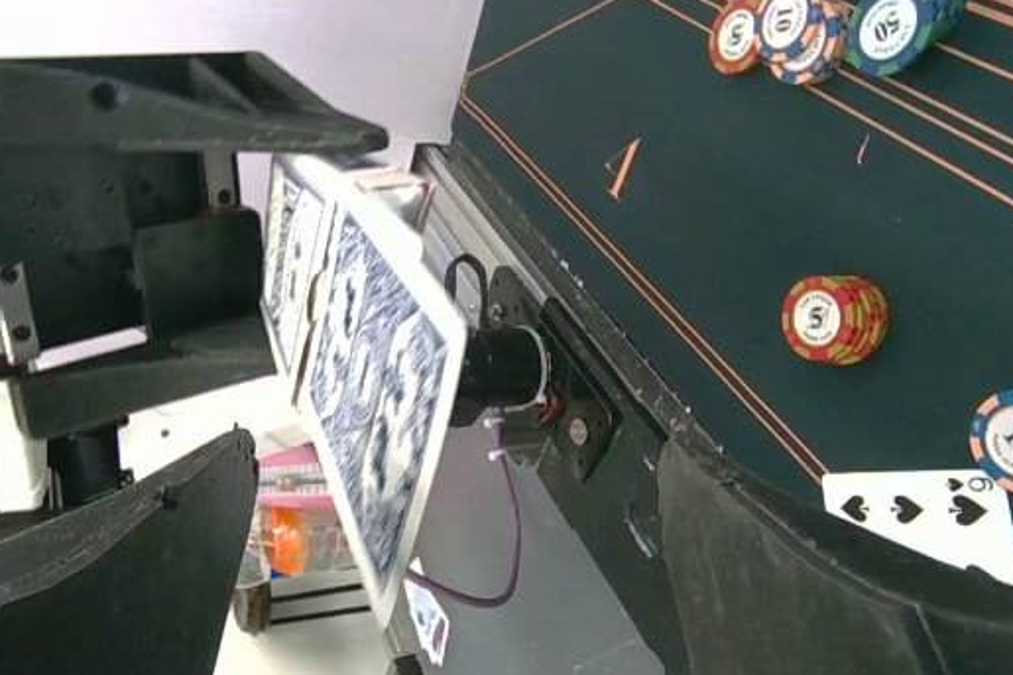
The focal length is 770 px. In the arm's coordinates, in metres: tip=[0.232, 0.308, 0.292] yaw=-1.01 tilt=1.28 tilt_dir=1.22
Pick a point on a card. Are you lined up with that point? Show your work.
Card: at (947, 514)
Where the gripper would land if it went straight down: (453, 446)
Gap right in the image ≈ -0.071 m, after correcting for the viewing angle (in raw pixels, the point is right of the landing spot)
Gap up in the image ≈ -0.055 m
Image right, in the arm's axes = (cos(yaw), sin(yaw)) = (cos(-1.01), sin(-1.01)) = (0.532, -0.847)
Image up, in the arm's axes = (-sin(yaw), cos(yaw)) = (0.847, 0.532)
Move = gap right × image right + gap up × image up = -0.071 × (0.532, -0.847) + (-0.055) × (0.847, 0.532) = (-0.084, 0.031) m
Goal = tip + move = (0.232, 0.308) + (-0.084, 0.031) = (0.148, 0.339) m
Length of the move = √((-0.084)² + 0.031²) = 0.090 m
Lined up (within 0.02 m)? 0.090 ≥ 0.02, so no
